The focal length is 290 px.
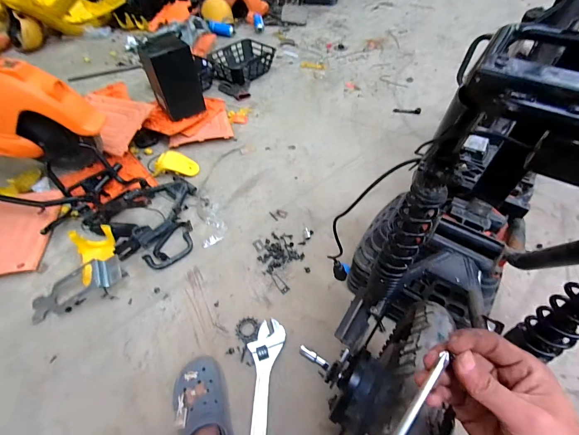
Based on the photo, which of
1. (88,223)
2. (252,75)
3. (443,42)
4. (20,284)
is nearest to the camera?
(20,284)

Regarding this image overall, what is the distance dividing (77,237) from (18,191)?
0.397 meters

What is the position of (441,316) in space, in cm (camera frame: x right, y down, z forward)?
(22.2, 14.5, 42.6)

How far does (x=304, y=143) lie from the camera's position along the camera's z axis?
1232 millimetres

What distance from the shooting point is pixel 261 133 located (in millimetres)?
1272

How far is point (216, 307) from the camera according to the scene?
0.802 m

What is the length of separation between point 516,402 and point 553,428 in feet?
0.067

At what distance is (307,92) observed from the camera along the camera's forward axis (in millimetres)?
1485

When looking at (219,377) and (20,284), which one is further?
(20,284)

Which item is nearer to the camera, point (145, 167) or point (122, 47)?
point (145, 167)

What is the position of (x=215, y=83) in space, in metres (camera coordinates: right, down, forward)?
(-0.397, -0.713, 1.554)

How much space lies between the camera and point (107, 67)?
1649 mm

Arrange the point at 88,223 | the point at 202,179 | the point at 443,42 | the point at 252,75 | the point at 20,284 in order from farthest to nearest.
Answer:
the point at 443,42, the point at 252,75, the point at 202,179, the point at 88,223, the point at 20,284

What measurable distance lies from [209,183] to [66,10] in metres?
1.702

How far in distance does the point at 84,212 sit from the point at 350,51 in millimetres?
1631

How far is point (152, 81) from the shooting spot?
1.147 metres

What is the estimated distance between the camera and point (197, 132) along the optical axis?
122.4 centimetres

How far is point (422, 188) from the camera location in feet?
1.110

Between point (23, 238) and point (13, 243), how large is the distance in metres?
0.026

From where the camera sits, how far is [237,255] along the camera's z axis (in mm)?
900

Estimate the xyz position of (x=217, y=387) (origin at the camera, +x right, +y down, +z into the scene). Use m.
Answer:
(-0.158, 0.371, 0.635)

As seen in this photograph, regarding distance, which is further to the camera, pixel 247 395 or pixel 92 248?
pixel 92 248

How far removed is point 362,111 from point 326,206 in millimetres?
628
